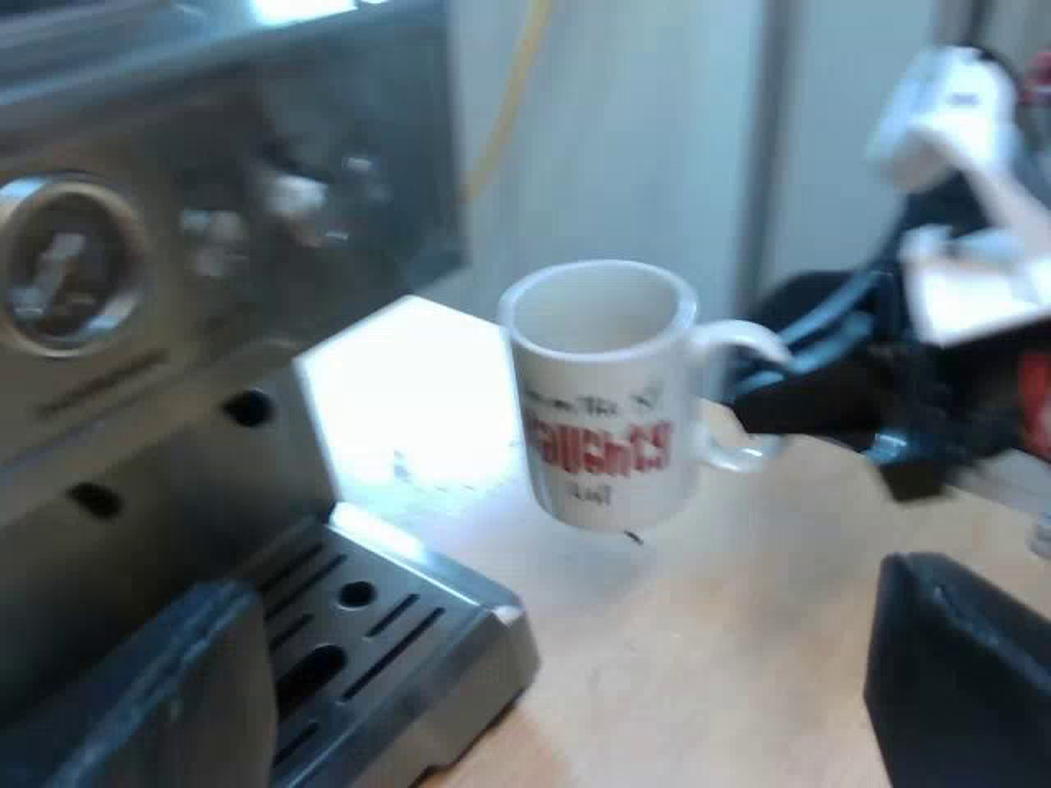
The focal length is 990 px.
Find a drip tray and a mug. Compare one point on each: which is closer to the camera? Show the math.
Drip tray: at (386, 614), depth ≈ 45.5 cm
Mug: at (600, 394), depth ≈ 38.7 cm
Depths: 38.7 < 45.5
Closer to the camera: mug
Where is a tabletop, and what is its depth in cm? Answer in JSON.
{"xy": [771, 624], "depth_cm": 53.3}
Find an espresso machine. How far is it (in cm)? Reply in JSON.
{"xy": [146, 327], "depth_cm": 26.6}
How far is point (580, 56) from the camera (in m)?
1.343
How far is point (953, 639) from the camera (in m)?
0.099
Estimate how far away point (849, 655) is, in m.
0.515
